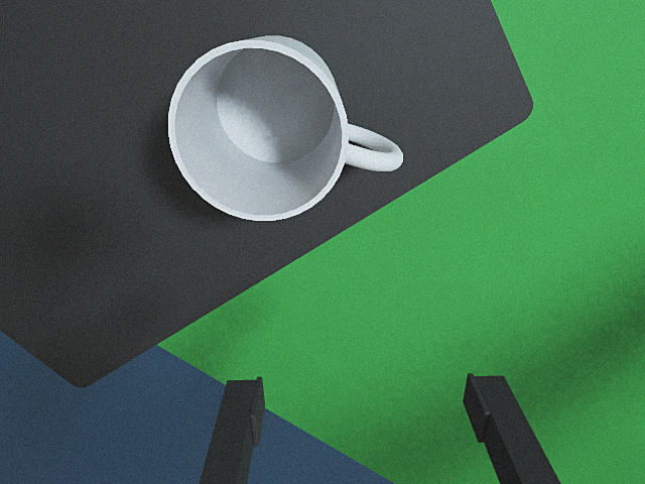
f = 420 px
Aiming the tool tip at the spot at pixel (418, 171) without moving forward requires 5.7 cm to the right and 0.3 cm up.
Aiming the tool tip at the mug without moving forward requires 4.9 cm to the left and 3.4 cm up.
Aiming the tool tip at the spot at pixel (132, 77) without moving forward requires 13.2 cm to the left and 6.6 cm up.
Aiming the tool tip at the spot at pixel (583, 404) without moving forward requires 24.3 cm to the right and 23.4 cm down.
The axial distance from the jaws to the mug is 19.3 cm.
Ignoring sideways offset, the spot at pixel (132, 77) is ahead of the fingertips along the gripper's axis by 19.5 cm.
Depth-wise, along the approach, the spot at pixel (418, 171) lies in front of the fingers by 19.9 cm.
